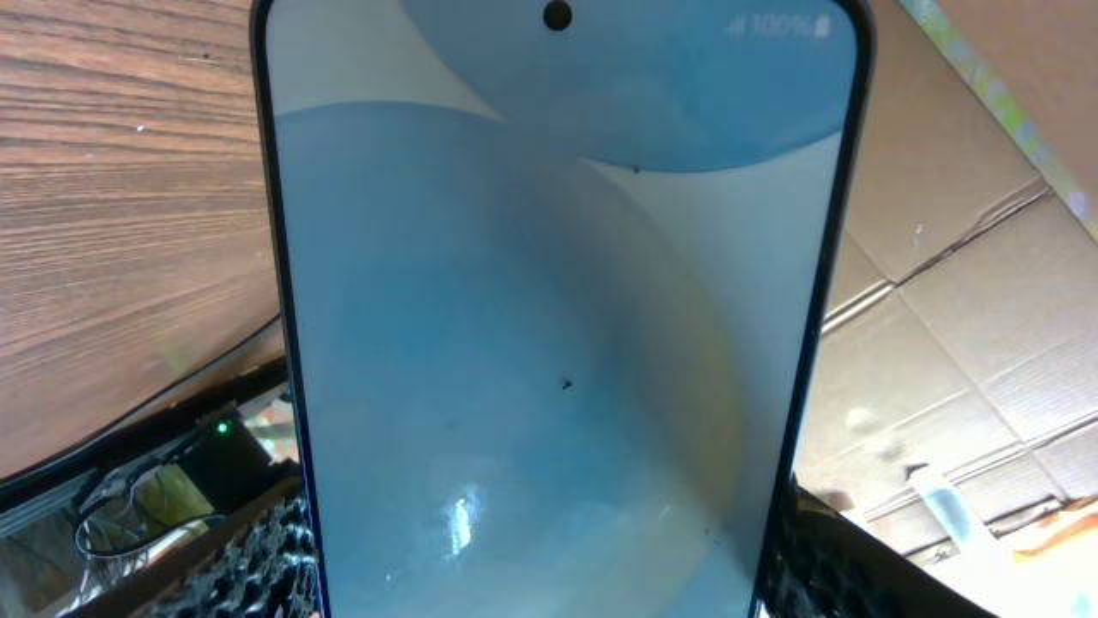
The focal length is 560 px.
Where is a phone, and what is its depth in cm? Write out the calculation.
Position in the image: (558, 163)
Opposite edges: (283, 309), (822, 309)
Span in the image = 822 − 283 = 539 px
True span ≈ 7.4 cm
Distance from the camera = focal length × true span ÷ span in the image = 560 × 7.4 ÷ 539 = 7.7 cm
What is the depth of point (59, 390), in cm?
32.3
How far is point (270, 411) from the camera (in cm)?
56.0
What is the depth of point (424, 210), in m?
0.073
